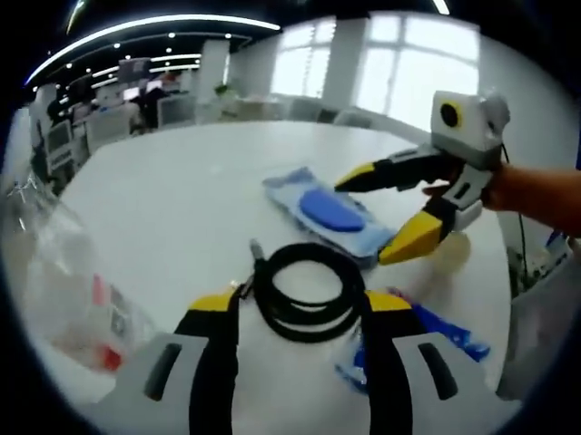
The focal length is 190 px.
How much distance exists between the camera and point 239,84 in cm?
462.1

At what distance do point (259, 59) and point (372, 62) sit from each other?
3348 millimetres

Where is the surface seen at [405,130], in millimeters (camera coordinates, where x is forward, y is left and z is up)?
(2035, -1376, 1073)

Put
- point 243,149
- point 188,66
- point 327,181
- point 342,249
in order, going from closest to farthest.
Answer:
point 342,249
point 327,181
point 243,149
point 188,66

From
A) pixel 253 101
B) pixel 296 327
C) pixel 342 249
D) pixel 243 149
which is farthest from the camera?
pixel 253 101

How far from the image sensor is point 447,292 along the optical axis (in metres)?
0.182

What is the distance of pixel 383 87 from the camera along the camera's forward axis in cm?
204.0

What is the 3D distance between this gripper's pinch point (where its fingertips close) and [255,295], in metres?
0.045

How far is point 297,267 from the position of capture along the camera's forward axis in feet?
0.646

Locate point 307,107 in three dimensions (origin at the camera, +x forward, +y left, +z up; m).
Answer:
(2.296, -0.120, 1.416)

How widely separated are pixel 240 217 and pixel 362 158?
0.505m

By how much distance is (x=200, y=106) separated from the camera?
213.6 centimetres

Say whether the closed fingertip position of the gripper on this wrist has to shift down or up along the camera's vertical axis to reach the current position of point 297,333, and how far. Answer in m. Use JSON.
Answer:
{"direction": "down", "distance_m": 0.044}

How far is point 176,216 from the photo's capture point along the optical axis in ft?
0.753

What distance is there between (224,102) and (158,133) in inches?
111.51

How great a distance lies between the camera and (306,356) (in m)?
0.120

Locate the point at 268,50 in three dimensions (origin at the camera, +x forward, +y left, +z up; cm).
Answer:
(344.6, 74.2, 403.7)

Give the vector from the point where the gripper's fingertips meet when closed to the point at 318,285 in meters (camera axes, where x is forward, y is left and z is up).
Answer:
(0.057, -0.022, -0.022)

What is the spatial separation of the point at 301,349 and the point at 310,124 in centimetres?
114.8

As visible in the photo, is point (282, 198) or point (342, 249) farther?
point (282, 198)

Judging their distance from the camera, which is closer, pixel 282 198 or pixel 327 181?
pixel 282 198

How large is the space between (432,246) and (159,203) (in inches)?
13.32

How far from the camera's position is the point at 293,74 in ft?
10.432

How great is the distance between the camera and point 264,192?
314 millimetres

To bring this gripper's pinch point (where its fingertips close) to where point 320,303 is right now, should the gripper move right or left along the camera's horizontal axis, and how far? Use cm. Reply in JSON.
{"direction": "right", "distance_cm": 2.2}

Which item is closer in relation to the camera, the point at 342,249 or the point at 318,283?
the point at 318,283
